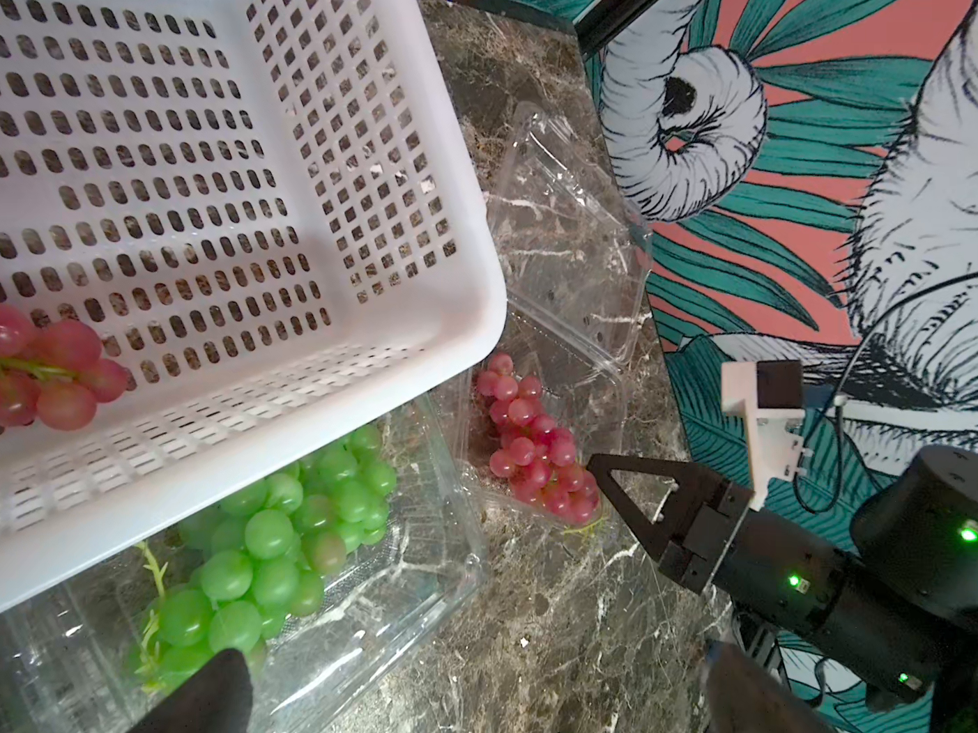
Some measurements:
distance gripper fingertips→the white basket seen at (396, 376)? 4.8 inches
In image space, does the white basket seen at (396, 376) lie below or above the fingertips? above
